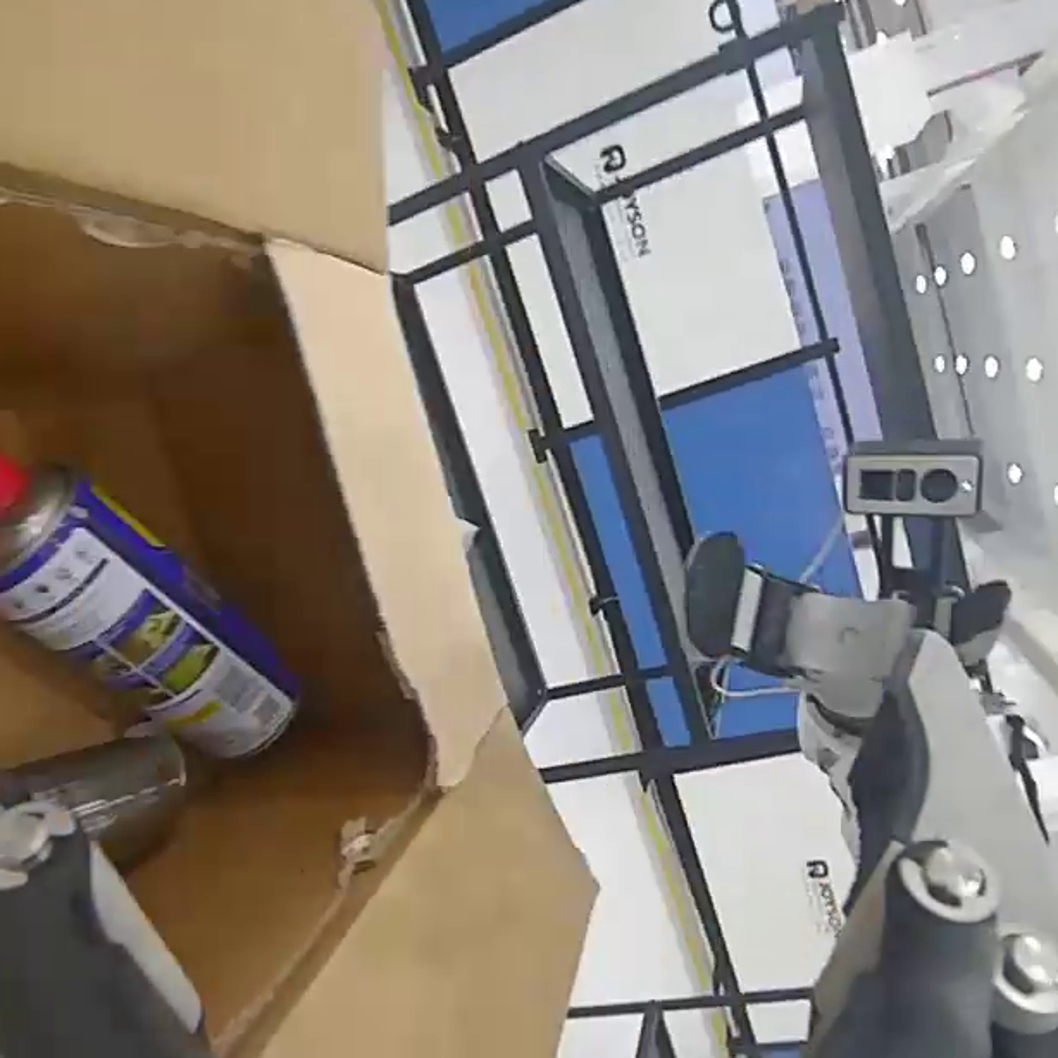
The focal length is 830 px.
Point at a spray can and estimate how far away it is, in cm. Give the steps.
Location: (49, 552)
Edge pixels: (49, 649), (147, 535)
Span in the image = √((147 - 49)² + (649 - 535)²) = 150 px
Actual span ≈ 6.0 cm
Depth = focal length · actual span / span in the image = 830 · 6.0 / 150 = 33.2 cm
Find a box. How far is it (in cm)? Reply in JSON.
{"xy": [19, 135], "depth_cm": 20.4}
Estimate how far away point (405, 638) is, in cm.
34.7
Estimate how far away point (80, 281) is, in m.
0.282
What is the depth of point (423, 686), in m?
0.351
